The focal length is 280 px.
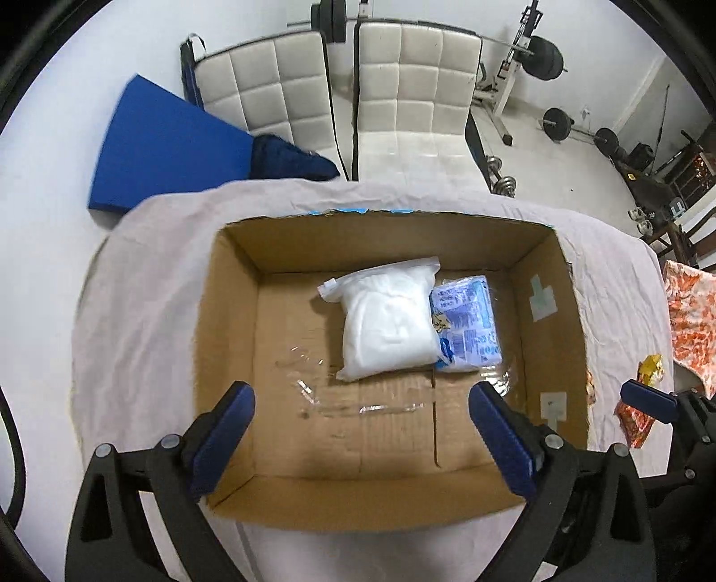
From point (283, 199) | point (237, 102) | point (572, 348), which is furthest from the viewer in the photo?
point (237, 102)

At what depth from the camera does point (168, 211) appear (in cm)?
33.0

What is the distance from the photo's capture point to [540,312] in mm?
261

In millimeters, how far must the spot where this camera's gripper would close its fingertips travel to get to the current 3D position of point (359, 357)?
122

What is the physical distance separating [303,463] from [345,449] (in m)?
0.050

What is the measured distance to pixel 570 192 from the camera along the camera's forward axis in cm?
135.8

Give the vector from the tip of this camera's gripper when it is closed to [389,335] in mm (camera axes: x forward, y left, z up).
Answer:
(119, -25, 5)

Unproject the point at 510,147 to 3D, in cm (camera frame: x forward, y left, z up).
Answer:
(144.8, -101.0, 106.3)

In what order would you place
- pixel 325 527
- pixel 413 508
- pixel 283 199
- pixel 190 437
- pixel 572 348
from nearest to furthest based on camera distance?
pixel 190 437 < pixel 325 527 < pixel 413 508 < pixel 572 348 < pixel 283 199

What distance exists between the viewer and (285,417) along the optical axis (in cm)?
27.2

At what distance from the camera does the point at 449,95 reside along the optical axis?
68.8cm

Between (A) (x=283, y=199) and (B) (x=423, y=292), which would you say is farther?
(A) (x=283, y=199)

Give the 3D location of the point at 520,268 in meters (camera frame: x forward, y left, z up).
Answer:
(0.299, -0.197, 0.043)

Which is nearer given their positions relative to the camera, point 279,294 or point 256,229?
point 256,229

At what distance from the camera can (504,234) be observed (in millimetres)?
249

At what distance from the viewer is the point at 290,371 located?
28.7 cm

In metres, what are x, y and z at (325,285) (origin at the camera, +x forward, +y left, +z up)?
(0.289, 0.039, 0.018)

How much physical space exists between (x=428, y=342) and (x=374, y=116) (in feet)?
2.765

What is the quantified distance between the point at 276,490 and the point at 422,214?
291mm

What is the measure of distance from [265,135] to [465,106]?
675 mm

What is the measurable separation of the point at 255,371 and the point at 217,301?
4.05 inches

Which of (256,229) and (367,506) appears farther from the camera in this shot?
(256,229)

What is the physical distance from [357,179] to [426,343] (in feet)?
2.134

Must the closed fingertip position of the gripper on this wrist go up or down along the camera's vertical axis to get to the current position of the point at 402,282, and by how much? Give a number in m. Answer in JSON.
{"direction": "up", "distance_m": 0.055}

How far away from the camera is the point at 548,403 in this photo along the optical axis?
0.762 ft

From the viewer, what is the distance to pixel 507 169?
1369 mm

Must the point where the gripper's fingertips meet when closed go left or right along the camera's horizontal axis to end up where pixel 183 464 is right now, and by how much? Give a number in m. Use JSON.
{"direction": "left", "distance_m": 0.055}
